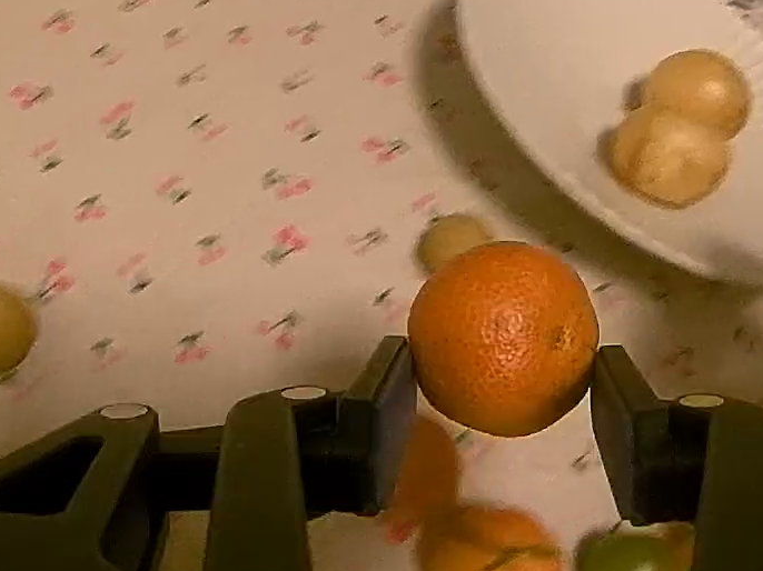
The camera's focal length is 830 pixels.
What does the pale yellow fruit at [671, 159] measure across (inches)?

2 inches

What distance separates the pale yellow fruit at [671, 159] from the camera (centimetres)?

34 centimetres

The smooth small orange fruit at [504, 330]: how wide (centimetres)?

3 centimetres

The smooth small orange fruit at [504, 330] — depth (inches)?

6 inches

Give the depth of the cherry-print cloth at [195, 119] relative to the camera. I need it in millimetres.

324 millimetres

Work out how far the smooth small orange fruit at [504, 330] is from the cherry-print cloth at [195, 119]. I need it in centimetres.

23 centimetres

